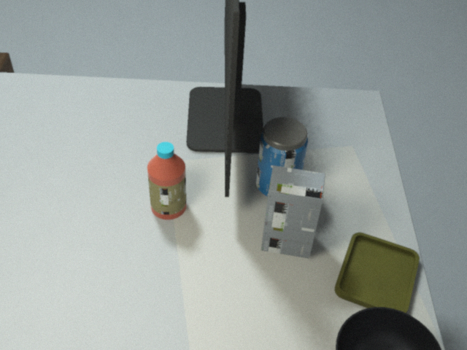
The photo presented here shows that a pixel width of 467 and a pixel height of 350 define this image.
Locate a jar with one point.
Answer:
(280, 149)

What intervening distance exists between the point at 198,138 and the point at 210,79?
1.39m

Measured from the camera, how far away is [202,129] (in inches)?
49.81

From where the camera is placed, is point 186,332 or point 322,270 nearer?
point 186,332

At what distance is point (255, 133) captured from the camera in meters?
1.26

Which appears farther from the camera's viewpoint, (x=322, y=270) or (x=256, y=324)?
(x=322, y=270)

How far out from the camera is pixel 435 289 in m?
1.85

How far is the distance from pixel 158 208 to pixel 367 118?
1.818 feet

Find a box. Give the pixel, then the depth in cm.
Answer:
[292, 211], 96.0 cm

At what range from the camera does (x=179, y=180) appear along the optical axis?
1.03m

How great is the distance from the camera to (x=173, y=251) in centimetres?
104.4

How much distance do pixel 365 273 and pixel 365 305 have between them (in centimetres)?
6.9

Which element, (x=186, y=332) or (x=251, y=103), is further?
(x=251, y=103)

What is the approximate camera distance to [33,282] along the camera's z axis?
98.5cm

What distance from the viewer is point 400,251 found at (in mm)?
1060

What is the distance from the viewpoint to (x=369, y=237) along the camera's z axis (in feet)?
3.50

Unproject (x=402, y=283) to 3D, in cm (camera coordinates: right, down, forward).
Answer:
(29.8, 19.1, 101.2)

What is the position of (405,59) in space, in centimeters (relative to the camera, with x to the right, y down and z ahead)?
(82.7, -55.7, 276.4)

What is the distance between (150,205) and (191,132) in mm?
228
